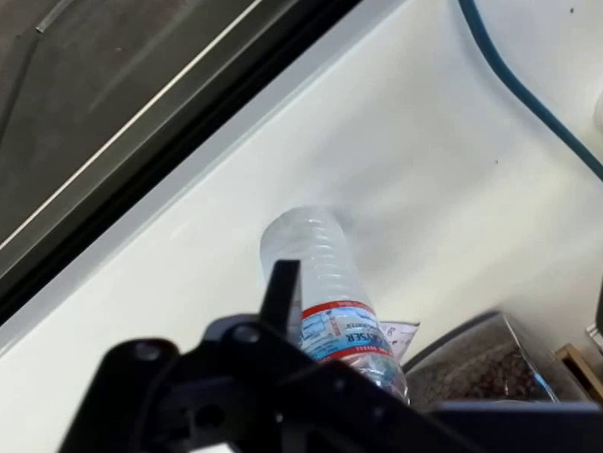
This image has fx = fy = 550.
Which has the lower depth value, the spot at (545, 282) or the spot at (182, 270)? The spot at (182, 270)
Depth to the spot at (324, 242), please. Roughly 37.0 cm
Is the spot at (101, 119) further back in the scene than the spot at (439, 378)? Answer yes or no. No
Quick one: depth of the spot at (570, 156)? Roughly 42.1 cm
